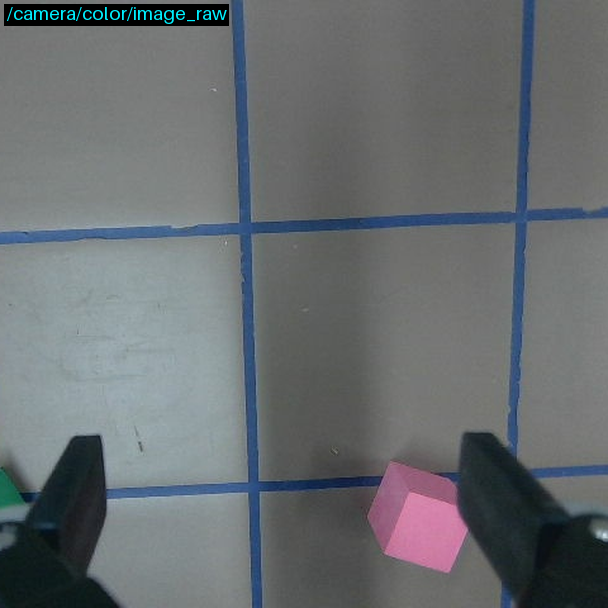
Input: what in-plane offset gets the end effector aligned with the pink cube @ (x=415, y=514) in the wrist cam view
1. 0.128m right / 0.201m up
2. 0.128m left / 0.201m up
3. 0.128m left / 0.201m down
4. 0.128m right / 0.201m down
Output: 4. 0.128m right / 0.201m down
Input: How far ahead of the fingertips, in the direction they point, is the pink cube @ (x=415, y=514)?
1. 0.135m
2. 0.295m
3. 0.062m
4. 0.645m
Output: 2. 0.295m
